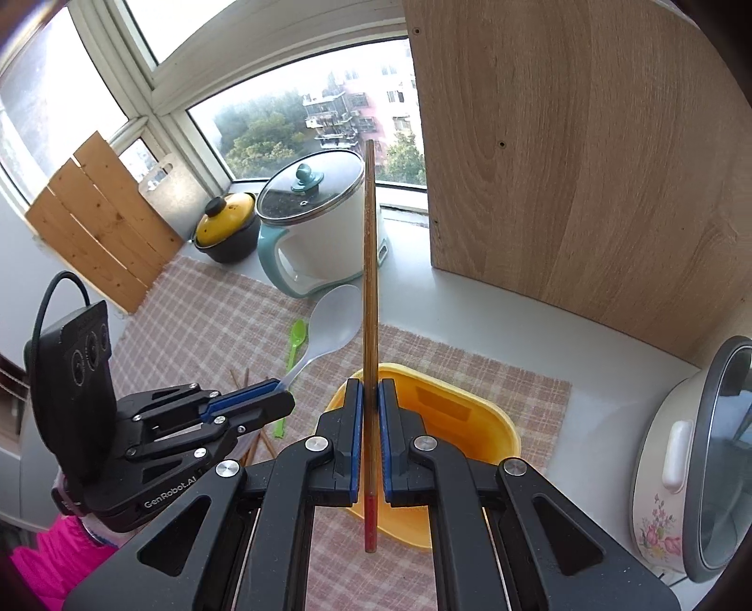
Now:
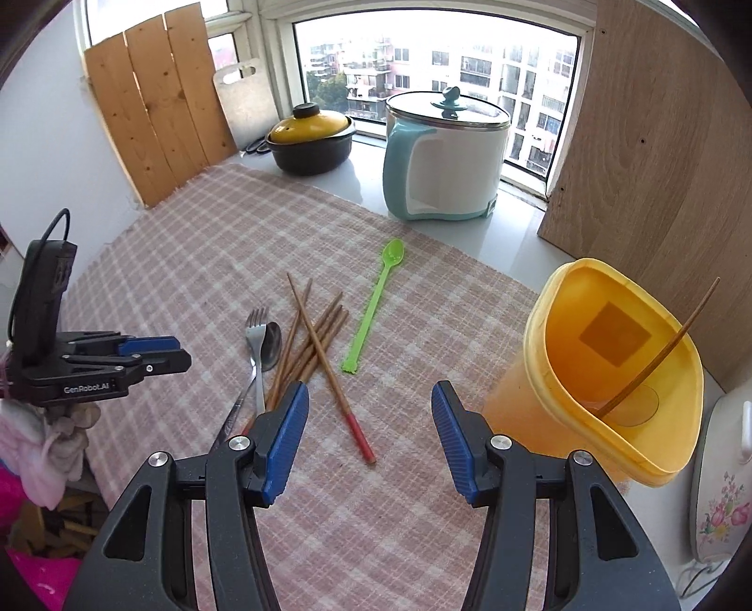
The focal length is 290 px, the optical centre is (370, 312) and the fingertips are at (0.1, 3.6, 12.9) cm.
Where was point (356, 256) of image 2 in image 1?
[274, 341]
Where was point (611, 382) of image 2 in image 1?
[467, 430]
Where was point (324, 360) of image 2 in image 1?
[262, 432]
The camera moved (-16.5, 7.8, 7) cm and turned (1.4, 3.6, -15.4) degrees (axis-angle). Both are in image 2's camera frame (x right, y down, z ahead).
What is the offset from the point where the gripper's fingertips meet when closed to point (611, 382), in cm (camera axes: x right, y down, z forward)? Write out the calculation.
Match in image 1: (467, 430)
Lens distortion: too large to triangulate
Depth by eye ≈ 18.0 cm
Right of the camera ≈ 20.8 cm
Down from the camera ≈ 6.0 cm
Offset = (right, down, depth) - fingertips = (20.8, 6.0, 18.0) - (0.1, 3.6, 12.9) = (20.7, 2.4, 5.1) cm
Would closing now pinch that exact spot? no
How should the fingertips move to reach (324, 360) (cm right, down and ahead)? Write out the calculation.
Match in image 1: (262, 432)
Lens distortion: too large to triangulate
Depth by eye ≈ 26.7 cm
Right of the camera = (x - centre x) · depth / focal length = (324 - 370) · 26.7 / 290 = -4.2 cm
Down from the camera = (y - centre y) · depth / focal length = (360 - 312) · 26.7 / 290 = 4.4 cm
Offset = (right, down, depth) - fingertips = (-4.2, 4.4, 26.7) - (0.1, 3.6, 12.9) = (-4.3, 0.8, 13.8) cm
Would closing now pinch that exact spot? no
